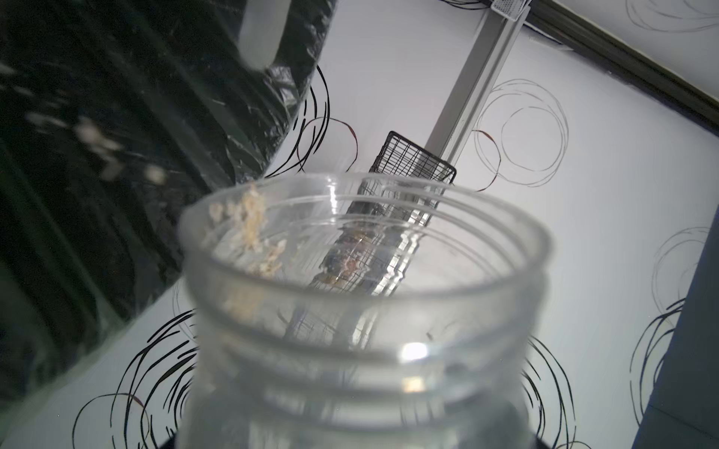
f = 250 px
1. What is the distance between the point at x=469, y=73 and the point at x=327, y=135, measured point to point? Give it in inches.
12.4
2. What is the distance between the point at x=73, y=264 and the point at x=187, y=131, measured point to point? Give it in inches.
2.6
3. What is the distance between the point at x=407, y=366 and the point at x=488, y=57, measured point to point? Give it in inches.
20.9
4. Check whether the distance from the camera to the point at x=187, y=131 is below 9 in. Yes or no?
yes
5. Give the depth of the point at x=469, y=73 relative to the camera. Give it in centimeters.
51.2
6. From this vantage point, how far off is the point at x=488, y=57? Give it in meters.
0.482
